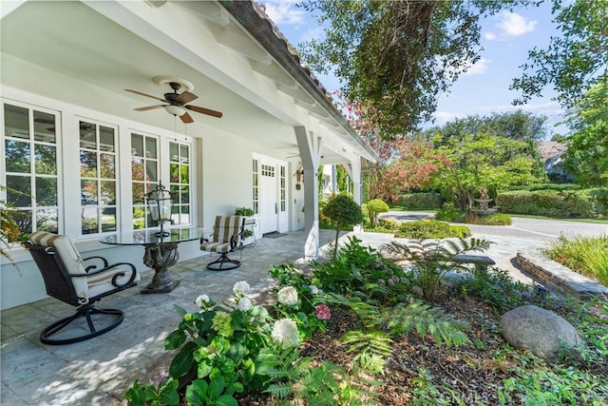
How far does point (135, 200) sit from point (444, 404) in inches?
192

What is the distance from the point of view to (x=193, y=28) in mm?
2109

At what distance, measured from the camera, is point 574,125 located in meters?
5.32

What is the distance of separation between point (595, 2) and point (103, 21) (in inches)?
195

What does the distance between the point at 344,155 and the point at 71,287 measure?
6.38 m

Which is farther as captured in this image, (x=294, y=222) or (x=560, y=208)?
(x=560, y=208)

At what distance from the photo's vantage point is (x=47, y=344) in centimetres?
223

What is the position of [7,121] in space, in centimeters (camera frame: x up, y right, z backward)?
(95, -346, -302)

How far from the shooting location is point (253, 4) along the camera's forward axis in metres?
1.82

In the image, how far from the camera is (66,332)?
2.44 metres

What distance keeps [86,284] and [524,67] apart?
18.7 feet

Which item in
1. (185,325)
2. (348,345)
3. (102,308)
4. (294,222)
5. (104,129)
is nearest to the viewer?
(185,325)

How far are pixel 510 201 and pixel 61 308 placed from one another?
19461 millimetres

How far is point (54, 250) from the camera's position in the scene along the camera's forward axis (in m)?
2.19

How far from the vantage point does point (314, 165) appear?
475 centimetres

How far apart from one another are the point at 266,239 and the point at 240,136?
2902mm

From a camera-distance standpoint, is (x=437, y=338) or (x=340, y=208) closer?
(x=437, y=338)

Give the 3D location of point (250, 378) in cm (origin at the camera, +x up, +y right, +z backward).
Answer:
(-97, -30, -143)

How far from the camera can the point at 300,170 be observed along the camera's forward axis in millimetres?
9477

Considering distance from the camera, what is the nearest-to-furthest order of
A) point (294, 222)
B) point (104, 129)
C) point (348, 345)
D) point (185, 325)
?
point (185, 325)
point (348, 345)
point (104, 129)
point (294, 222)

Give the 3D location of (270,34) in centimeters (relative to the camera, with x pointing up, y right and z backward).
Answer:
(134, -27, -207)

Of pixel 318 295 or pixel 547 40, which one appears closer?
pixel 318 295

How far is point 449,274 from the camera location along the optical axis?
136 inches
